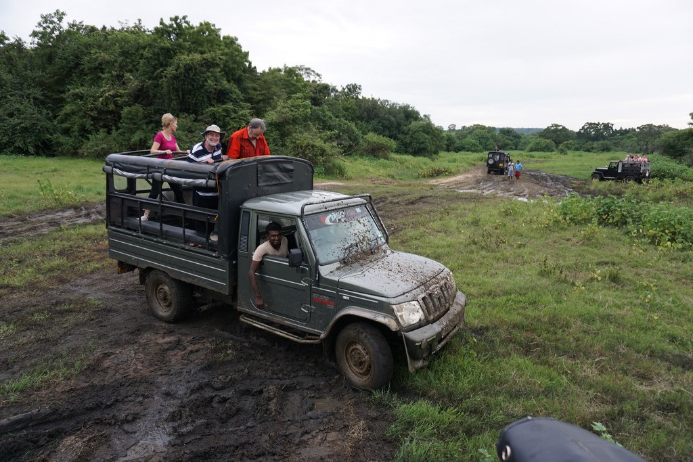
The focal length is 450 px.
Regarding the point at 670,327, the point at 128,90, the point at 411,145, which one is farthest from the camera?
the point at 411,145

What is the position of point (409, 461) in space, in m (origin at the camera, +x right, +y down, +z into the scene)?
(0.54, 1.95, 3.83)

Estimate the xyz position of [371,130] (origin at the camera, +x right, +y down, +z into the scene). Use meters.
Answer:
(2.85, -11.64, 52.22)

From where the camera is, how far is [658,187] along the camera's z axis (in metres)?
20.3

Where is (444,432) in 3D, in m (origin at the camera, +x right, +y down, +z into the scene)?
(0.91, 1.87, 4.19)

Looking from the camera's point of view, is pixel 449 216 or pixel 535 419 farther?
pixel 449 216

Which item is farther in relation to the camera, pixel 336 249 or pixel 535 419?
pixel 336 249

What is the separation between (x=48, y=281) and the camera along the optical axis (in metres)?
8.30

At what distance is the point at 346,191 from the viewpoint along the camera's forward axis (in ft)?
66.2

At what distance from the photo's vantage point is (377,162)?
36.2 meters

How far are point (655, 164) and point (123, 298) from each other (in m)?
34.1

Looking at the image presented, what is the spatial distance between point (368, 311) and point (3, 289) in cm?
686

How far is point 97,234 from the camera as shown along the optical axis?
11.8 m

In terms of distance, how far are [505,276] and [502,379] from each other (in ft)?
12.2

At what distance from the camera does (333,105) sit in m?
46.2

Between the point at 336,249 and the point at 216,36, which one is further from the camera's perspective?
the point at 216,36

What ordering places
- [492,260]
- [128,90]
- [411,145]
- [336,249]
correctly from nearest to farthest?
[336,249] → [492,260] → [128,90] → [411,145]

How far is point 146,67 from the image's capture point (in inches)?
1060

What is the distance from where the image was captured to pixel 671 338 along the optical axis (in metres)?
6.05

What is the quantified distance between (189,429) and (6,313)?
4.49 metres

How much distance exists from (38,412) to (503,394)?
15.4 feet

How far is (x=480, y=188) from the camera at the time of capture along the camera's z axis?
81.9 feet

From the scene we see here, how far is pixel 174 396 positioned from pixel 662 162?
36475mm
